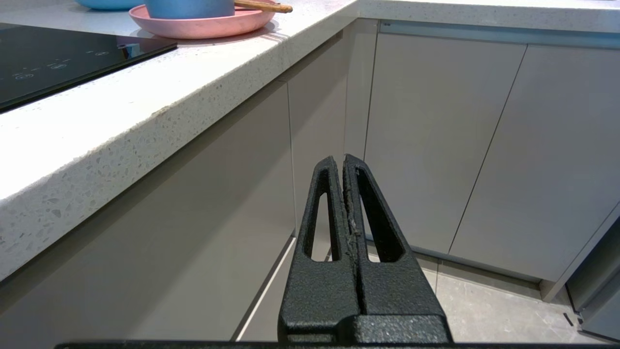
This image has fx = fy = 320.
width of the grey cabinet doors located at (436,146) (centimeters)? 30.7 cm
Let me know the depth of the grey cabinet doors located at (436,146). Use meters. 0.840 m
